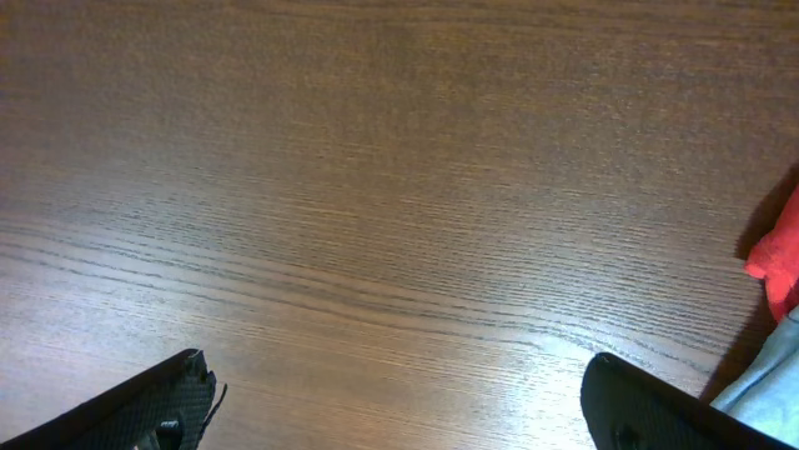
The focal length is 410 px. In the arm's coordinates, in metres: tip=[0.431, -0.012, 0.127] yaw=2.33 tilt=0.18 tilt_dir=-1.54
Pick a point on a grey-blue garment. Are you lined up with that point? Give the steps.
Grey-blue garment: pixel (758, 399)
Where the gripper would land: (430, 213)
Offset right in the picture ~ 0.176 m
Offset up in the picture ~ -0.088 m
Picture right, in the arm's axes = (cos(yaw), sin(yaw)) = (cos(2.33), sin(2.33)) = (-0.688, 0.725)
Picture up, in the arm's axes = (-sin(yaw), cos(yaw)) = (-0.725, -0.688)
Move = offset right * picture right + offset up * picture up = 0.176 * (-0.688, 0.725) + (-0.088) * (-0.725, -0.688) = (-0.057, 0.188) m
Target = tip + move = (0.431, -0.012) + (-0.057, 0.188) = (0.374, 0.176) m
Distance to move = sqrt((-0.057)**2 + 0.188**2) = 0.196 m
Lined up (within 0.02 m)? 0.196 >= 0.02, so no
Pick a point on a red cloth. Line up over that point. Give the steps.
Red cloth: pixel (772, 263)
Where the gripper would land: (430, 213)
Offset right in the picture ~ 0.164 m
Offset up in the picture ~ -0.013 m
Picture right, in the arm's axes = (cos(yaw), sin(yaw)) = (cos(2.33), sin(2.33)) = (-0.688, 0.725)
Picture up, in the arm's axes = (-sin(yaw), cos(yaw)) = (-0.725, -0.688)
Move = offset right * picture right + offset up * picture up = 0.164 * (-0.688, 0.725) + (-0.013) * (-0.725, -0.688) = (-0.103, 0.128) m
Target = tip + move = (0.431, -0.012) + (-0.103, 0.128) = (0.328, 0.116) m
Distance to move = sqrt((-0.103)**2 + 0.128**2) = 0.164 m
Already lined up (within 0.02 m)? 0.164 >= 0.02, so no
